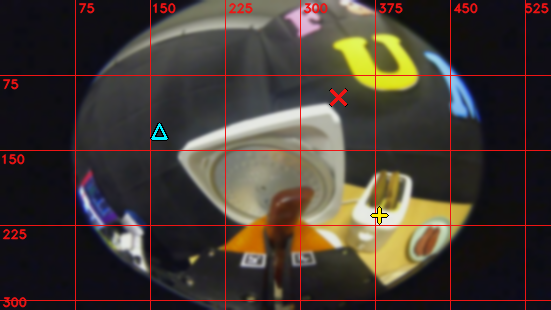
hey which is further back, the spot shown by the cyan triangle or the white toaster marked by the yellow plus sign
spot shown by the cyan triangle

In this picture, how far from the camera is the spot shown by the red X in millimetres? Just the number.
477

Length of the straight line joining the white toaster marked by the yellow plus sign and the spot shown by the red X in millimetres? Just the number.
499

